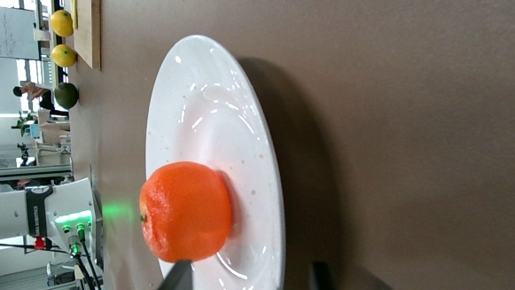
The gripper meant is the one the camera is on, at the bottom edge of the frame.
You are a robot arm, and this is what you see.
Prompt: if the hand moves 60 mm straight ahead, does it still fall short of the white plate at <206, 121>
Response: yes

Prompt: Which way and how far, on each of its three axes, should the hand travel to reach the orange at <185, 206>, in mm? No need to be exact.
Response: 48 mm left, then 18 mm up, then 67 mm forward

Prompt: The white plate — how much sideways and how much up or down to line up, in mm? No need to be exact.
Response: 44 mm left, then 73 mm up

